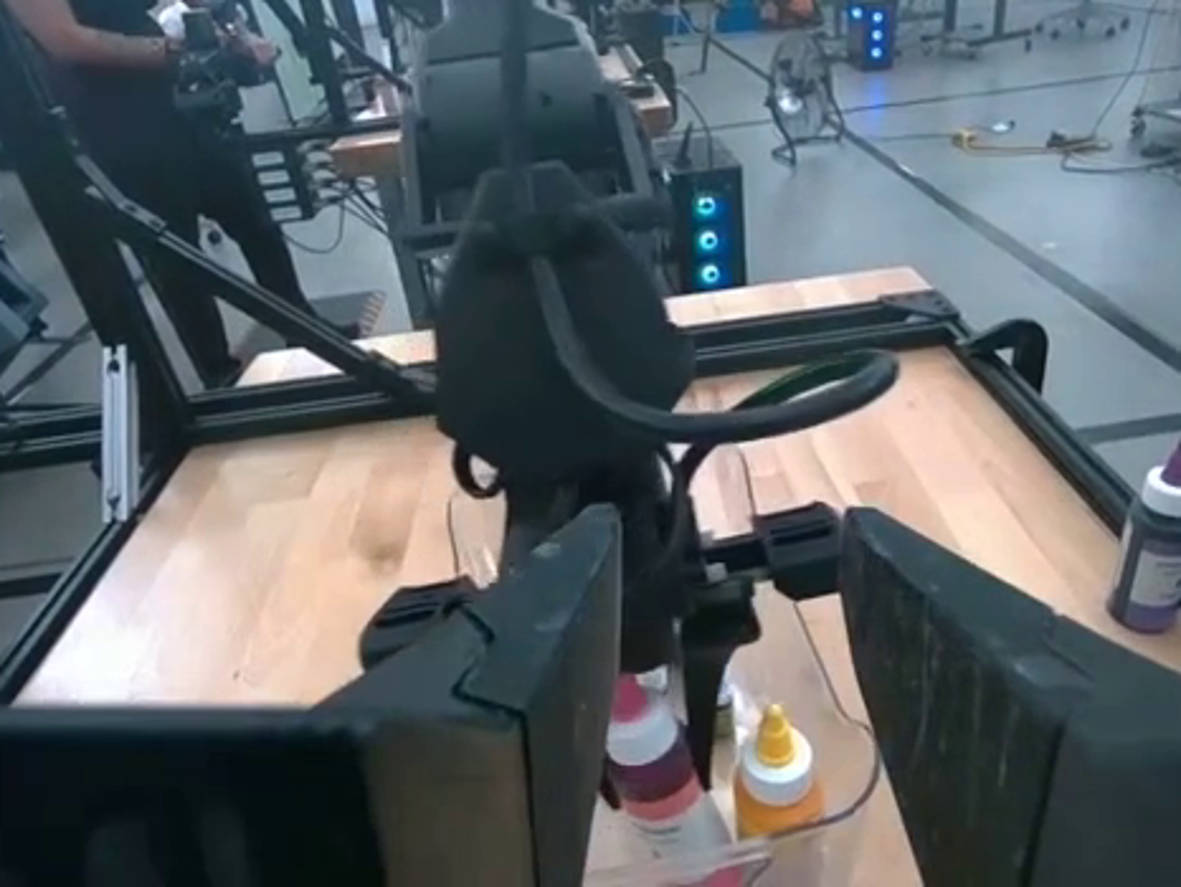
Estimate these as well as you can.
How long would the yellow-orange bottle be if I held it up to a ruler? Answer in cm. Number only.
=> 4.4
Could you tell me whether the yellow-orange bottle would fit into a gap 1.5 cm wide? Yes or no?
=> No.
Please tell me the depth of the yellow-orange bottle as seen from the camera. Answer in cm. Number only.
=> 30.7
